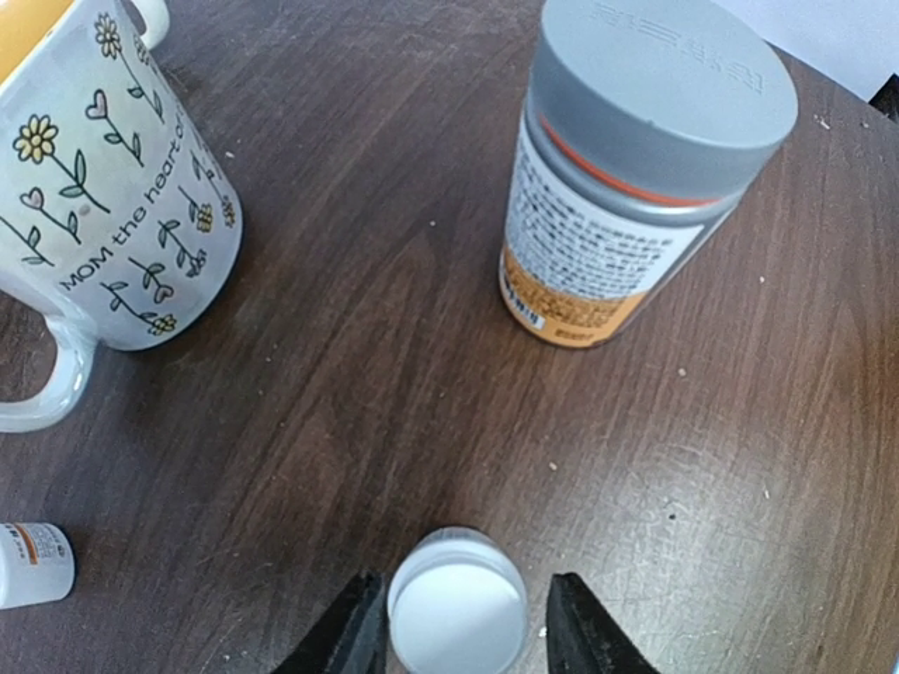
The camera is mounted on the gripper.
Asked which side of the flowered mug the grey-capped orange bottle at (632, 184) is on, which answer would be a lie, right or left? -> Left
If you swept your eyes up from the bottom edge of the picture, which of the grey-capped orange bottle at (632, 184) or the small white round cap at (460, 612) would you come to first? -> The small white round cap
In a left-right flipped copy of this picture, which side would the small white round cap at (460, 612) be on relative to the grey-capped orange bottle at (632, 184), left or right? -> Right
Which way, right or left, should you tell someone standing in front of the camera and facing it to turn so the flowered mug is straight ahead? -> Right
